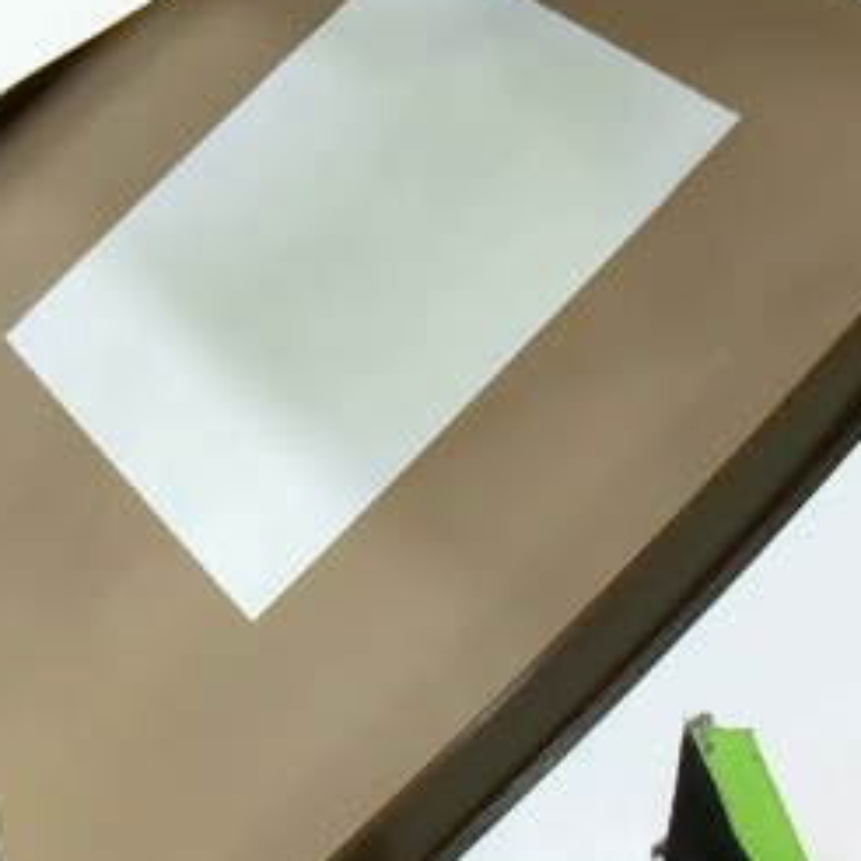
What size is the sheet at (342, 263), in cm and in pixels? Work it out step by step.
Real size ~ 29.1 cm
Edge pixels: (129, 477), (577, 29)
Size in the image = sqrt((577 - 129)**2 + (477 - 29)**2) = 634 px
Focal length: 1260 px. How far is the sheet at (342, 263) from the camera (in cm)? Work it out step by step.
Depth = focal length * real size / size in the image = 1260 * 29.1 / 634 = 57.8 cm
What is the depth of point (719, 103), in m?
0.53
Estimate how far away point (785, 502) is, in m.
0.43
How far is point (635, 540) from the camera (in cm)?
45.7
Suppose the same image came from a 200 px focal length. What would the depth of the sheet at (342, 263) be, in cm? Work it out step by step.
Depth = focal length * real size / size in the image = 200 * 29.1 / 634 = 9.2 cm
